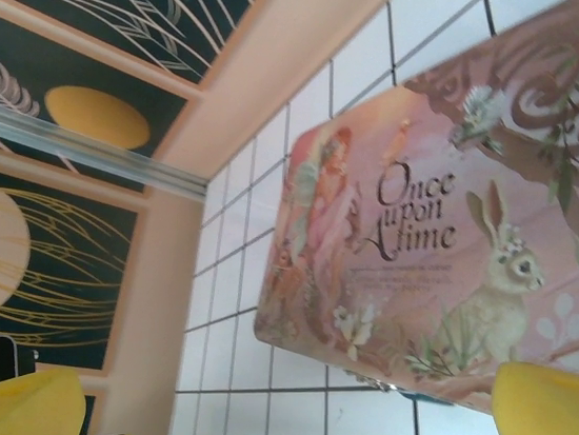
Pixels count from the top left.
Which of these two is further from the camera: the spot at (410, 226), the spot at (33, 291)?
spot at (33, 291)

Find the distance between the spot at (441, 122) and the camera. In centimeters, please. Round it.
23

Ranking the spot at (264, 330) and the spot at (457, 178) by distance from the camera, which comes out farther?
spot at (264, 330)

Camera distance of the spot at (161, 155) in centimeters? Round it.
84

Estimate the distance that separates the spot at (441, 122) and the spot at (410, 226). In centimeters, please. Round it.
6

